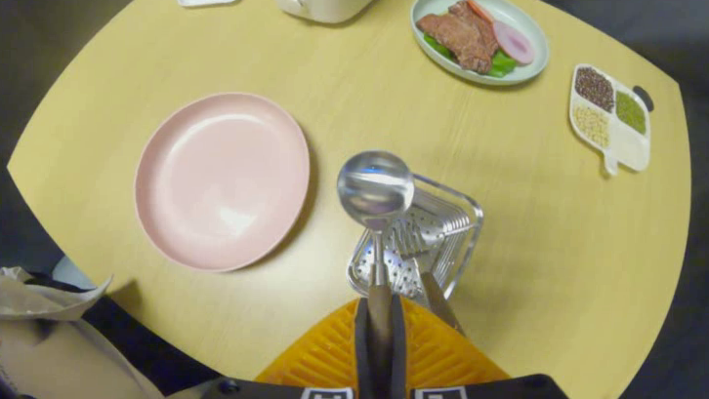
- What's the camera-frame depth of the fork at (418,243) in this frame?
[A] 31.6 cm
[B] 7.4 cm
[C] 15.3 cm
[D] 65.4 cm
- [A]
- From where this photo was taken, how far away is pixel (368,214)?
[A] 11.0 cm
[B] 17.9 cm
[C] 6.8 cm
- [B]
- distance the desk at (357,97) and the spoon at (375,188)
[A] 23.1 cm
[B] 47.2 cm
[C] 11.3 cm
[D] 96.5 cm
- [A]
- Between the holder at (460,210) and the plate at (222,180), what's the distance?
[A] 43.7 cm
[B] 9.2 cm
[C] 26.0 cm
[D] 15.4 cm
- [C]
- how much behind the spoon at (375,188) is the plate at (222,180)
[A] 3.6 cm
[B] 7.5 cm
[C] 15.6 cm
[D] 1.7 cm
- [C]
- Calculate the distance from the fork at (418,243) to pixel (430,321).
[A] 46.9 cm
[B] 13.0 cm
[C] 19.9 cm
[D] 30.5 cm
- [C]
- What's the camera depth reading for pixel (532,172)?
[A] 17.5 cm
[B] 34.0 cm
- [B]
